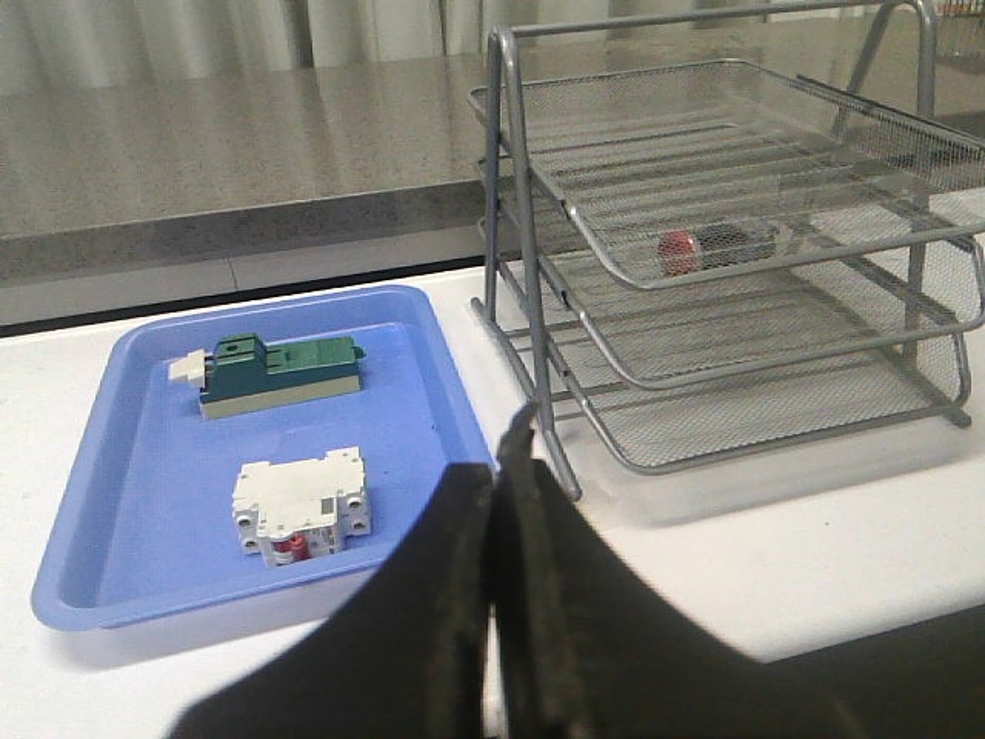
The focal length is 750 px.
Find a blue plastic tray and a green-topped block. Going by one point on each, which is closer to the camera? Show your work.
Blue plastic tray: pixel (142, 545), depth ≈ 46.8 cm
Green-topped block: pixel (248, 376), depth ≈ 56.8 cm
Comparison: 46.8 < 56.8
Answer: blue plastic tray
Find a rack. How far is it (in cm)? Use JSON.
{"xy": [744, 273], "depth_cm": 40.9}
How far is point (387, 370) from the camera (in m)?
0.62
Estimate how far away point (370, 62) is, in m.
1.25
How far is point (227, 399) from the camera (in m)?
0.57
